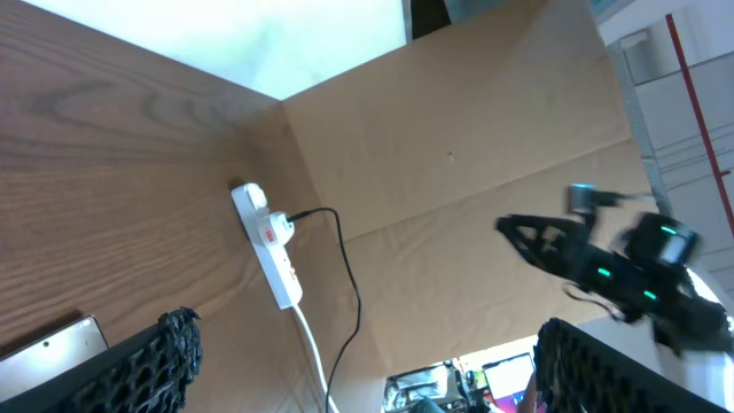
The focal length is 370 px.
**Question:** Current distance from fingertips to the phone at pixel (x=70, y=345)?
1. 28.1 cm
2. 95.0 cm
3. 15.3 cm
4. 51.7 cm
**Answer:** 1

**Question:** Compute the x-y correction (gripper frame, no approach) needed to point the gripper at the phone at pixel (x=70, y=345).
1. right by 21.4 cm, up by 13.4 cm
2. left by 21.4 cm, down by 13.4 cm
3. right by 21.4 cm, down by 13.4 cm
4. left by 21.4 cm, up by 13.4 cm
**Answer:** 2

